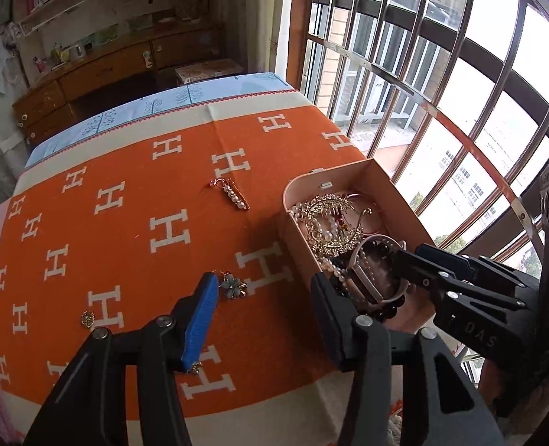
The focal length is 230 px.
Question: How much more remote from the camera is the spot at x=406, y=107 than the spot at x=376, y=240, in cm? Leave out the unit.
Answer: 114.3

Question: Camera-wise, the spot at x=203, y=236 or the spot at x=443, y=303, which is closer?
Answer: spot at x=443, y=303

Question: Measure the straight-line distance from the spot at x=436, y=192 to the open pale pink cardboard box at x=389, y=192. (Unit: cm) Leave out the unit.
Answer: 35.1

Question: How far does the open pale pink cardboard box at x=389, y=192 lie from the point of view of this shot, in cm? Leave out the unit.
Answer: 23.4

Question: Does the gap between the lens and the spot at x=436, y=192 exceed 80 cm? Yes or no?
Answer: no

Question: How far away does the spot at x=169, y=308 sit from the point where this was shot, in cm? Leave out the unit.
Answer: 18.5

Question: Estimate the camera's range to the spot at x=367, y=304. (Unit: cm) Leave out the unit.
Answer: 17.9

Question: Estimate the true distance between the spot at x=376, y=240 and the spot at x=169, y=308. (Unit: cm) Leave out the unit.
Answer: 20.9

